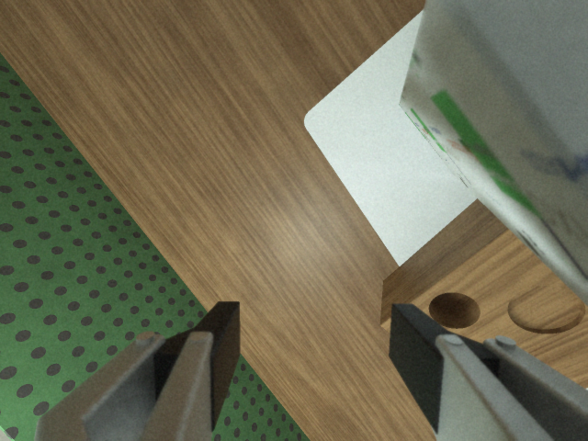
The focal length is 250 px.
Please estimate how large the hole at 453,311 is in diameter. 0.03 m
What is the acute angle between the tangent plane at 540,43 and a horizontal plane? 0 degrees
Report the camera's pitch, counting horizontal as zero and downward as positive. 60 degrees
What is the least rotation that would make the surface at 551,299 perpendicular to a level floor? 90 degrees
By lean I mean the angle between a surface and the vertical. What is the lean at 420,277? 0 degrees
